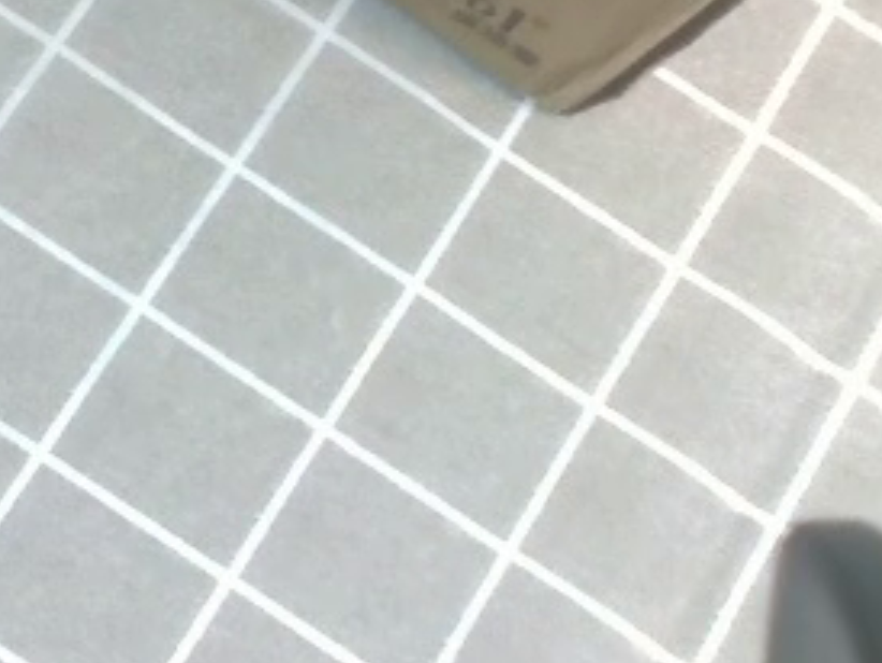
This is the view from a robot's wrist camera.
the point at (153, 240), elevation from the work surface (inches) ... 0.0
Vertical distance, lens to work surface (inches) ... 15.8
